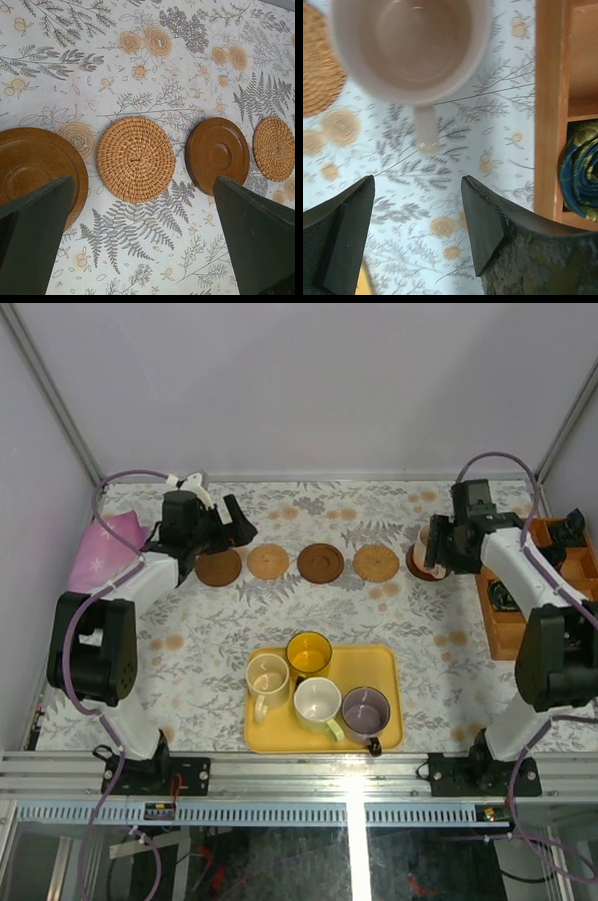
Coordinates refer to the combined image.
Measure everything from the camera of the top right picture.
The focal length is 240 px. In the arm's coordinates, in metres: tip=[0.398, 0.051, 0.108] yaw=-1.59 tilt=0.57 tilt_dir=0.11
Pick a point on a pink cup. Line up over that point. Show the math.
Pink cup: pixel (410, 43)
Going straight down, the gripper lands at: (427, 138)
Gap right in the image ~ -0.015 m
Gap up in the image ~ 0.089 m
Image right, in the arm's axes = (cos(yaw), sin(yaw)) = (cos(-1.59), sin(-1.59)) = (-0.019, -1.000)
Image up, in the arm's axes = (-sin(yaw), cos(yaw)) = (1.000, -0.019)
Move = gap right * image right + gap up * image up = -0.015 * (-0.019, -1.000) + 0.089 * (1.000, -0.019) = (0.089, 0.013) m
Target = tip + move = (0.398, 0.051) + (0.089, 0.013) = (0.487, 0.064) m
Distance to move = sqrt(0.089**2 + 0.013**2) = 0.090 m
Lined up to begin with (within 0.02 m)? 0.090 >= 0.02, so no
